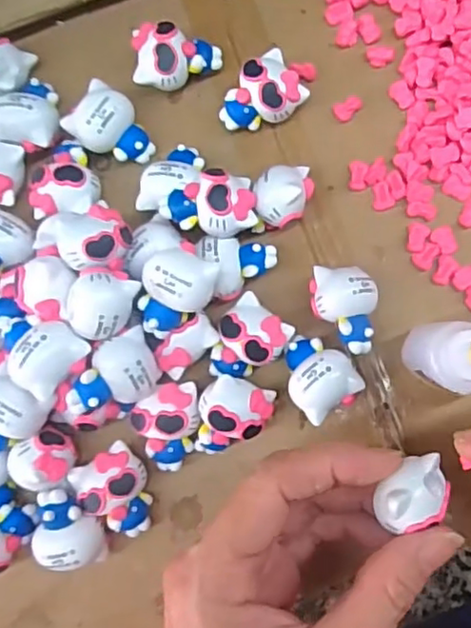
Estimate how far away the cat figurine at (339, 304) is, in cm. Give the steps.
Opposite edges: (353, 266), (353, 355)
Actual size: about 3.5 cm
Size in pixels = 355 - 266 = 89 px
Focal length: about 630 px
Depth = focal length * actual size / size in pixels = 630 * 3.5 / 89 = 24.8 cm
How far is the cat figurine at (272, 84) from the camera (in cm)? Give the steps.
Opposite edges: (280, 48), (231, 131)
Actual size: about 4.0 cm
Size in pixels = sqrt((280 - 231)^2 + (131 - 48)^2) = 96 px
Depth = focal length * actual size / size in pixels = 630 * 4.0 / 96 = 26.2 cm
